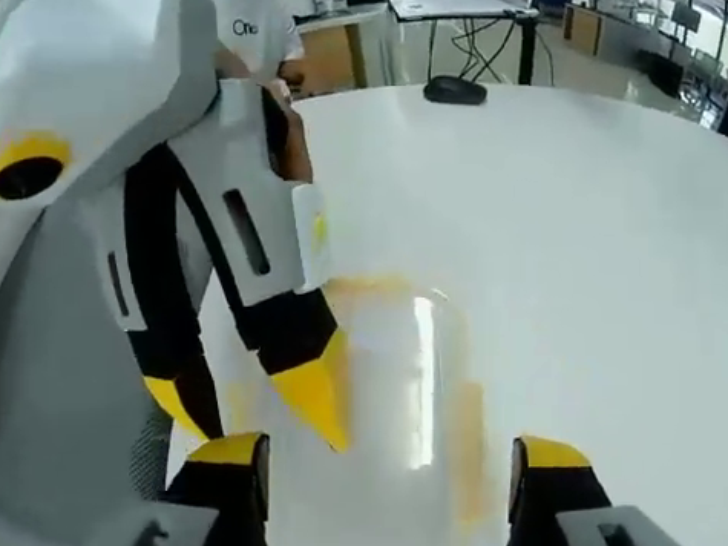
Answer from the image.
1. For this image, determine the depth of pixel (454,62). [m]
Pixel (454,62) has a depth from the camera of 2.245 m.
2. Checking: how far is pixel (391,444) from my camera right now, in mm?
The estimated depth of pixel (391,444) from the camera is 186 mm.
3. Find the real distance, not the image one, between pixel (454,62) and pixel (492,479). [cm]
The distance from pixel (454,62) to pixel (492,479) is 291.7 cm.
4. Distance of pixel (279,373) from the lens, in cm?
Pixel (279,373) appears at a camera distance of 9.7 cm.
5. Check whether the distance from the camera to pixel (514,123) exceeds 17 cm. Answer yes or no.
Yes.
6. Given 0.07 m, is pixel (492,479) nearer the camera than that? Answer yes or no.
No.
